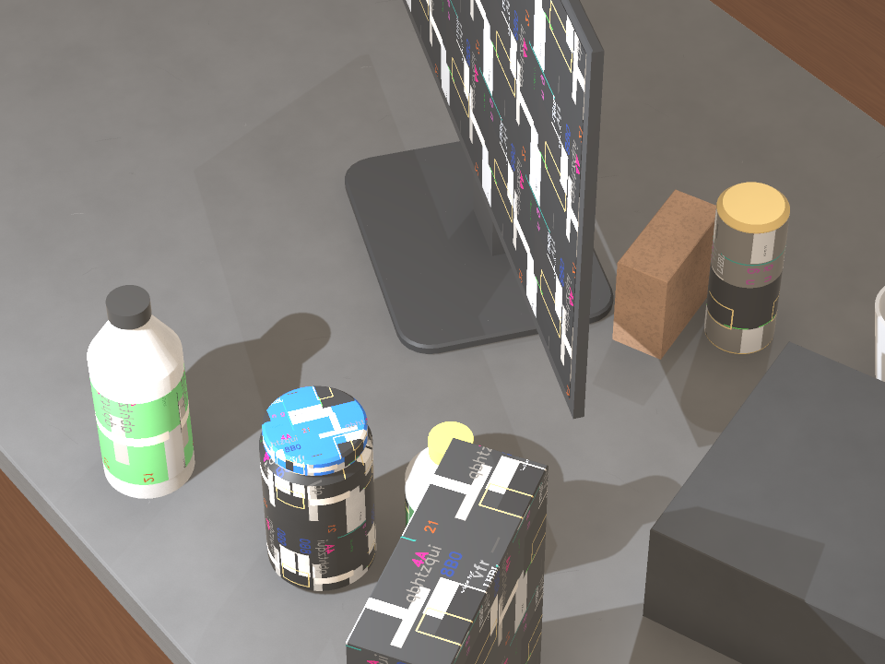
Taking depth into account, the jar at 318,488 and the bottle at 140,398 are 15 cm apart.
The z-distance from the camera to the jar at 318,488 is 166 cm.
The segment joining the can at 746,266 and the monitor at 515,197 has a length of 18 cm.
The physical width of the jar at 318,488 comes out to 7 cm.
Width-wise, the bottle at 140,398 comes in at 6 cm.
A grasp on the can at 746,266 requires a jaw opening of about 5 cm.
